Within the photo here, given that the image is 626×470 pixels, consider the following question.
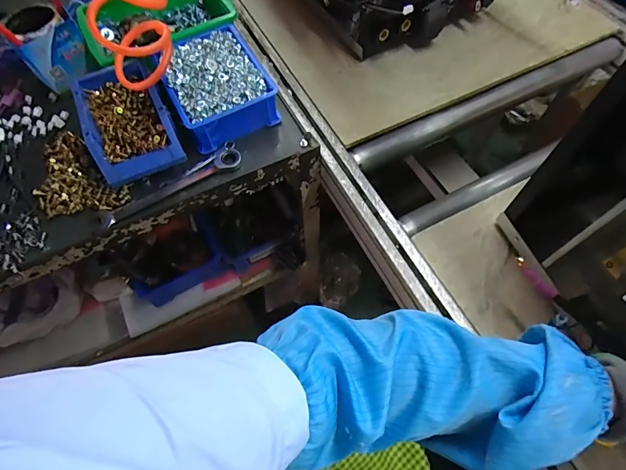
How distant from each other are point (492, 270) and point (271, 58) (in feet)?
1.773

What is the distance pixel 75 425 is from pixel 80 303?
34.00 inches

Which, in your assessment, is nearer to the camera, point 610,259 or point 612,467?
point 612,467

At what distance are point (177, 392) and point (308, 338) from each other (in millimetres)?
98

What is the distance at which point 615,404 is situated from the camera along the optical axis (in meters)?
0.259

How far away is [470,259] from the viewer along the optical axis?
0.490 metres

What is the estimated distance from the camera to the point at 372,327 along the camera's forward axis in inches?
11.55

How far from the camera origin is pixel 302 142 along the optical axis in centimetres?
57.5

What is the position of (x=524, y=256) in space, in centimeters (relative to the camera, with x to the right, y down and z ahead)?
(26.6, 2.6, 46.0)

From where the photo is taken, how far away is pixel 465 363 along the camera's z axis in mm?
270

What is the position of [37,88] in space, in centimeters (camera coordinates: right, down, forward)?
(-46.5, -24.7, 61.8)

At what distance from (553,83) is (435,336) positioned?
0.644 meters

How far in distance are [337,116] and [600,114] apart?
0.381 metres

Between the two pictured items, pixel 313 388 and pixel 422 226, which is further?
pixel 422 226

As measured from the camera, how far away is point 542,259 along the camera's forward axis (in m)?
0.448

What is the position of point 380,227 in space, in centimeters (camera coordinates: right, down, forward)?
(9.6, -1.0, 51.5)

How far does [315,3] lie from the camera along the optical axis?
0.764 m

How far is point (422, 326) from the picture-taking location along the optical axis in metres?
0.297

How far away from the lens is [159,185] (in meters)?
0.549

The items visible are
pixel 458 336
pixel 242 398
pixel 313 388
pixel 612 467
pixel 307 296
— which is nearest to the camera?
pixel 242 398

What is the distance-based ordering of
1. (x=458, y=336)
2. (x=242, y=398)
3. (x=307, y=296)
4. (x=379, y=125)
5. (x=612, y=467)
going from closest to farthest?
(x=242, y=398)
(x=458, y=336)
(x=612, y=467)
(x=379, y=125)
(x=307, y=296)

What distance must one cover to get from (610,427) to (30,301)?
39.12 inches
